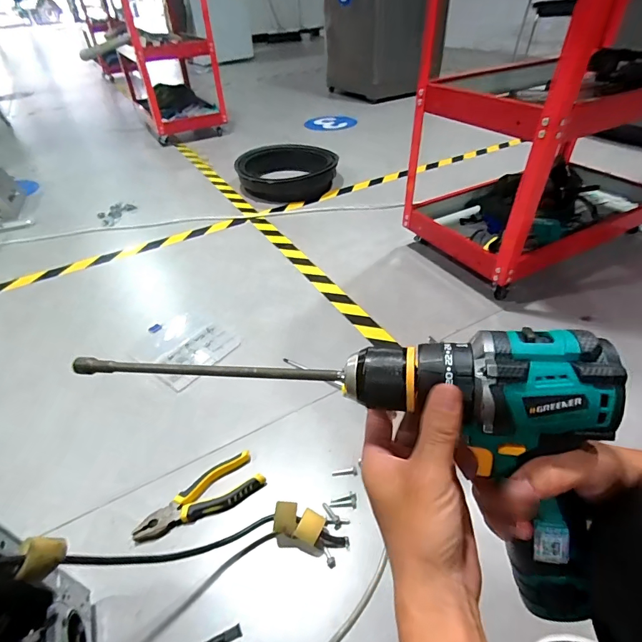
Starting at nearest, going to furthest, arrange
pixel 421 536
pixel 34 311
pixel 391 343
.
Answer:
pixel 421 536 → pixel 391 343 → pixel 34 311

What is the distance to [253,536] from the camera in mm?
566

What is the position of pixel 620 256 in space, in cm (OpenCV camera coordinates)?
(77.7, -16.6, 102.9)

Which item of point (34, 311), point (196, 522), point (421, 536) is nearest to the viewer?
point (421, 536)

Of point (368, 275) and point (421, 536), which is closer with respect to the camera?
point (421, 536)

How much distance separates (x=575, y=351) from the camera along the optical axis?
0.723 feet

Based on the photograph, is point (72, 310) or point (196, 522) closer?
point (196, 522)

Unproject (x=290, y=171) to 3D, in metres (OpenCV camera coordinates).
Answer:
(-0.123, -0.595, 1.578)

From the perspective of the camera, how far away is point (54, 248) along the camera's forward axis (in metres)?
1.208

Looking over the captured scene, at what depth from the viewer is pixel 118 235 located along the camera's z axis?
126.5cm

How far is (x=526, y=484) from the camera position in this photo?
23.9 centimetres

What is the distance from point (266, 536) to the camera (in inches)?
22.22

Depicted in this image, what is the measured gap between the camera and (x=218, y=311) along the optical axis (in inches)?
38.13

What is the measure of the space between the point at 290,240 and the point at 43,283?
0.686 metres

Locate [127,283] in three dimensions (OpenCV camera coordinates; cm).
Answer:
(-53.0, -10.2, 108.4)

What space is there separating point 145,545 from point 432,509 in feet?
1.651

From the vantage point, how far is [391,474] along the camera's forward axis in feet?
0.793

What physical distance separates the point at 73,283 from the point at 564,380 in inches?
46.85

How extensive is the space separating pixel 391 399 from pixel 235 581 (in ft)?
1.402

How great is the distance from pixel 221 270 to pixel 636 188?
3.885 feet

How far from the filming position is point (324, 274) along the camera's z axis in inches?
41.44

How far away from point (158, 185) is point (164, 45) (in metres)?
0.751

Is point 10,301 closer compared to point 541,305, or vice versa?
point 541,305
